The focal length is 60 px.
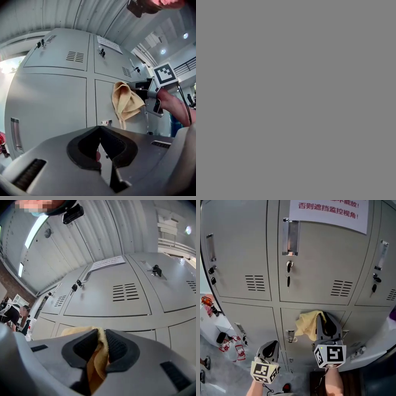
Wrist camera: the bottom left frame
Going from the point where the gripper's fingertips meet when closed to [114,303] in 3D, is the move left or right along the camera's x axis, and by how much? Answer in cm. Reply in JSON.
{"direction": "right", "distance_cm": 4.0}

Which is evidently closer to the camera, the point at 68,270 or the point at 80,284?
the point at 80,284

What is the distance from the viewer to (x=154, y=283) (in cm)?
12.2

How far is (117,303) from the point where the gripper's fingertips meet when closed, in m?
0.070

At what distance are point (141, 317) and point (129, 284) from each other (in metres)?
0.101

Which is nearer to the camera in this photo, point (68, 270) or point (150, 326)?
point (150, 326)

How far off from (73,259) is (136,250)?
5.171 feet

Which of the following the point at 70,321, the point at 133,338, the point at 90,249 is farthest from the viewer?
the point at 90,249

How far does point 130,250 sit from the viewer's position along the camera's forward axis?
998 mm

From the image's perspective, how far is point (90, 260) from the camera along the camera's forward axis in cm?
135.9

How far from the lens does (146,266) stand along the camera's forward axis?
0.177 meters

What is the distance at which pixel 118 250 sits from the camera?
1.056 metres

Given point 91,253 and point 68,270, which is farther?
point 68,270

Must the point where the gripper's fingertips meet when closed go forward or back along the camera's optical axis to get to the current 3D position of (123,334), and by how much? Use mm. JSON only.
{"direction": "back", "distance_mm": 25}

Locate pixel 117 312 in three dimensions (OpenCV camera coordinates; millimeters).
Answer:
(42, 32, 122)

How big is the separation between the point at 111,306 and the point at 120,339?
82 millimetres

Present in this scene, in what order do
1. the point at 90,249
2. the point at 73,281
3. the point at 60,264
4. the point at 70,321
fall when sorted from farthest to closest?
1. the point at 60,264
2. the point at 90,249
3. the point at 73,281
4. the point at 70,321

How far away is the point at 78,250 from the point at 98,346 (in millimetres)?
1719

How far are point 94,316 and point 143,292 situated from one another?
138 mm

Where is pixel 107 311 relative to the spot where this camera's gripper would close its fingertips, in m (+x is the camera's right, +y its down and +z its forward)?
(0.021, -0.023, 0.027)

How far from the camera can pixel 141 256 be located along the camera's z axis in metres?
0.247

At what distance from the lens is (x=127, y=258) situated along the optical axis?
281 mm

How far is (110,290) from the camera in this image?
17.2 centimetres

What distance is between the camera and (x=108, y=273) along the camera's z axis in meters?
0.239

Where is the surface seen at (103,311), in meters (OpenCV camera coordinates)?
(0.014, 0.033, 0.137)

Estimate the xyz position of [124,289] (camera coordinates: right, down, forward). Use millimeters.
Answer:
(75, -24, 152)

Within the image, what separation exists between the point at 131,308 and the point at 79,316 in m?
0.138
